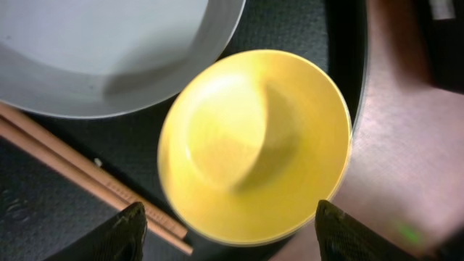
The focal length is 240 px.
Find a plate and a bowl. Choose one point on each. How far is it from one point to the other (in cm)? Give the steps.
Plate: at (109, 50), depth ≈ 14.8 cm
Bowl: at (253, 145), depth ≈ 18.5 cm
Offset in the image plane ≈ 11.3 cm
Depth offset = 18.5 - 14.8 = 3.7 cm
Straight-line distance = √(offset in the image plane² + depth offset²) = √(11.3² + 3.7²) = 11.9 cm
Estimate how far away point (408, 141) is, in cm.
23.2
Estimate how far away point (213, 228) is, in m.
0.15
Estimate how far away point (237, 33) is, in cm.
16.6
